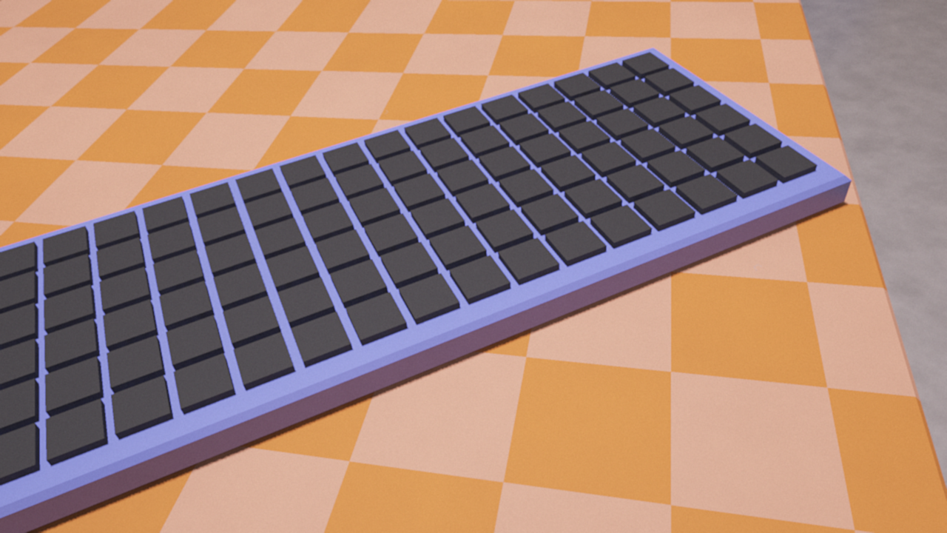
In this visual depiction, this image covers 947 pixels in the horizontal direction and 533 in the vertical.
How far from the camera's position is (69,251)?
0.276 metres

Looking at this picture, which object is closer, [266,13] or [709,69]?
[709,69]

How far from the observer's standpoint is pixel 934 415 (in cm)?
98.6

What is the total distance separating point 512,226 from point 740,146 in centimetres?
10.3

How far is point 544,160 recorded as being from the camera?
0.296m

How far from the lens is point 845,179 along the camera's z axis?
0.279 m

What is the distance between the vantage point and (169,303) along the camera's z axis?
251 mm

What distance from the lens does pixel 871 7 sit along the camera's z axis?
1878mm

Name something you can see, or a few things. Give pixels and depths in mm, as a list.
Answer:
- keyboard (365, 269): 256 mm

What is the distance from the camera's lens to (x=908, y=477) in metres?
0.202

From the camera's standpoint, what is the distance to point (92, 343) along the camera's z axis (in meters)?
0.240

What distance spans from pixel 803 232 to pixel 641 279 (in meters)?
0.071

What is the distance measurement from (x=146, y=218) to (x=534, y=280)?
0.157 metres

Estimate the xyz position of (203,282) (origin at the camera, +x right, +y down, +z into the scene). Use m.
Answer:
(-0.096, 0.006, 0.258)

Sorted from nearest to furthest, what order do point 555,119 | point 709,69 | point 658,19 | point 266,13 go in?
point 555,119, point 709,69, point 658,19, point 266,13

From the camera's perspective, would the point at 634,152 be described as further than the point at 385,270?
Yes

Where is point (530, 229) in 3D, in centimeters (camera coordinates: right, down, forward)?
(2.1, -1.4, 27.0)

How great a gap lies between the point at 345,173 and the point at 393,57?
135mm
